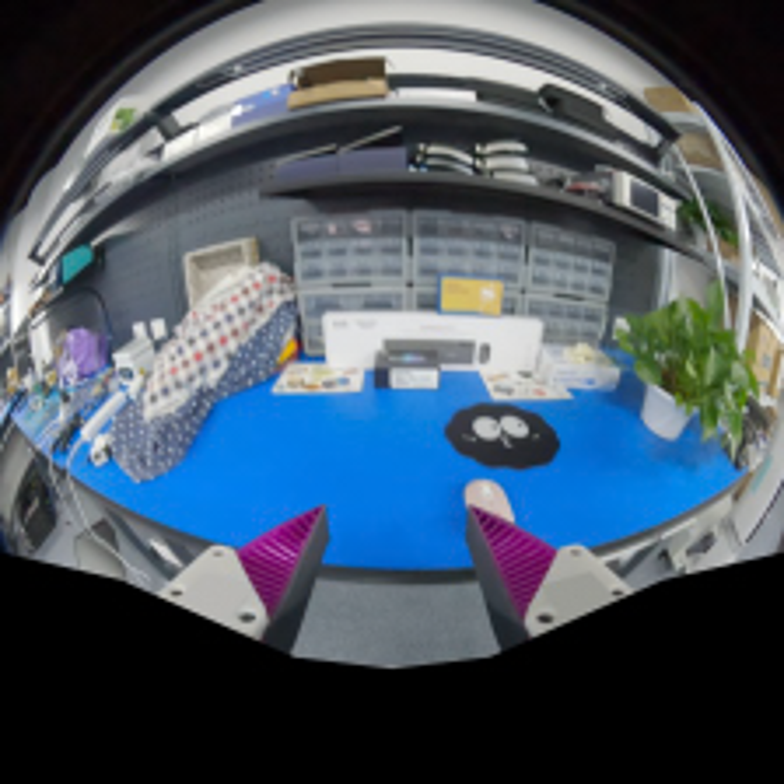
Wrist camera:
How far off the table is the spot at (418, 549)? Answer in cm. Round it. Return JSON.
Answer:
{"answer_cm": 0}
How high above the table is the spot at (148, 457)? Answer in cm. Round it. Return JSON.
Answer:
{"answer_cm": 3}
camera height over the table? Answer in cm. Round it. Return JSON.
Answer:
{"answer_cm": 35}
